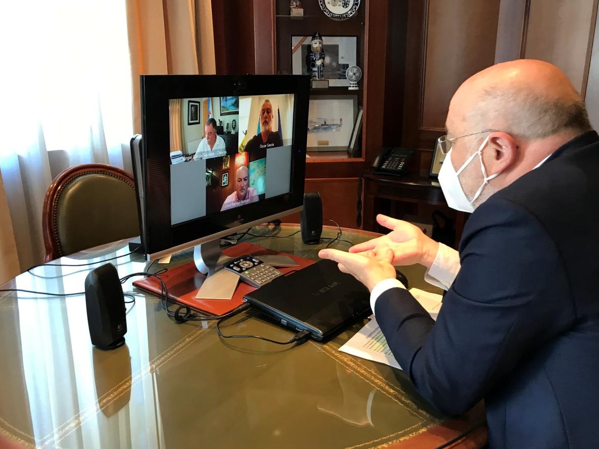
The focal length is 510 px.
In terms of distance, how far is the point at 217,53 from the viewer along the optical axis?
3.13 metres

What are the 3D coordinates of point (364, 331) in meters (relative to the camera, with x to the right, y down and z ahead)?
(0.15, 0.24, 1.16)

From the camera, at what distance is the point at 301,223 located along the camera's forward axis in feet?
5.78

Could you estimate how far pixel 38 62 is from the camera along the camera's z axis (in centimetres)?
225

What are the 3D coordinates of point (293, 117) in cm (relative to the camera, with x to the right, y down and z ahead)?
(-2, -33, 158)

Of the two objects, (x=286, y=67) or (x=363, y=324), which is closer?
(x=363, y=324)

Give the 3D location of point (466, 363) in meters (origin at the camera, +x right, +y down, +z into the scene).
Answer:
(0.27, 0.23, 0.82)

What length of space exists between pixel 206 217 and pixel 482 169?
732mm

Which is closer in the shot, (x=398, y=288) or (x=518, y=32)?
(x=398, y=288)

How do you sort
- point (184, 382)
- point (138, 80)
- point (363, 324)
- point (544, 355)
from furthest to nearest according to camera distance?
point (138, 80), point (363, 324), point (184, 382), point (544, 355)

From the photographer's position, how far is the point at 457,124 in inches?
40.4

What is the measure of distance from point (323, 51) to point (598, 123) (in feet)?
4.51

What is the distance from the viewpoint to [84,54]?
2403mm

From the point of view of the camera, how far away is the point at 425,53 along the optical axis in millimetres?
2755

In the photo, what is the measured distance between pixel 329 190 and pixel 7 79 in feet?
5.21

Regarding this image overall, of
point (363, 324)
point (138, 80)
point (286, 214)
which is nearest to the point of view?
point (363, 324)

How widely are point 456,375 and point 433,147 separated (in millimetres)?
2185

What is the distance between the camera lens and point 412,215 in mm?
2764

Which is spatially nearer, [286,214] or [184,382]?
[184,382]

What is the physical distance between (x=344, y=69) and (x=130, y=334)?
2.01 m

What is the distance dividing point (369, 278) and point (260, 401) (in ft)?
1.18

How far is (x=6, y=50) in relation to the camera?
214 cm

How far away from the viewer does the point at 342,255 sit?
3.90 feet
